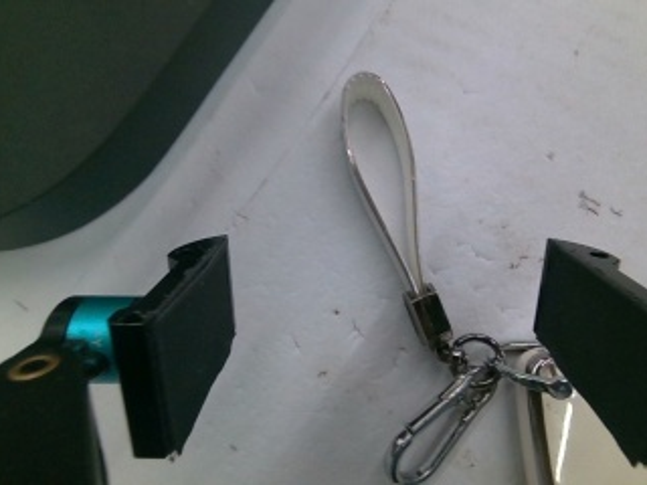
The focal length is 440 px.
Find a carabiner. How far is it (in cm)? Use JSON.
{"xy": [472, 389], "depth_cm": 13.8}
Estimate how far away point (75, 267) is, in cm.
15.2
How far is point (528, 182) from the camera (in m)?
0.155
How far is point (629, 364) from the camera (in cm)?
7.3
